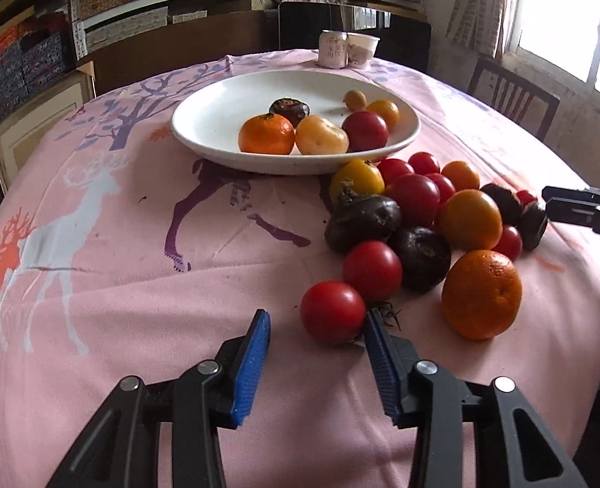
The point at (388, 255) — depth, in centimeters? The point at (388, 255) sits about 12.9 cm away.
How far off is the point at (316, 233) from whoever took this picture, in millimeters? That's 175 mm.
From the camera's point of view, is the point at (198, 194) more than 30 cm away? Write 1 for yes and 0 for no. 0
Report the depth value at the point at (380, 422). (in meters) I'd say 0.093 m.
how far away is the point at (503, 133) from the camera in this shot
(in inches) The depth is 13.1 in.
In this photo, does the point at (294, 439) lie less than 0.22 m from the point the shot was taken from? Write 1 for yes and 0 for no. 1
